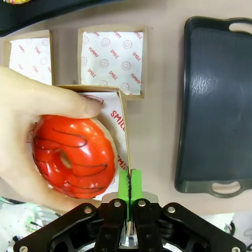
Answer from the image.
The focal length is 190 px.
The distance between the lens and the rectangular black plastic tray at x=231, y=99 is 0.367 metres.
The distance between the lens and the point at x=6, y=117 is 0.120 metres.
A straight line from the point at x=139, y=8 to the rectangular black plastic tray at x=231, y=99 would be 0.273 metres long.
The camera is separated from the point at x=166, y=79 by 0.374 metres.
The depth at the point at x=217, y=198 is 0.454 metres.
Measured point to point, the point at x=147, y=112 and the point at x=166, y=79 are 0.079 metres apart.
The point at x=147, y=112 is at a depth of 0.399 metres.
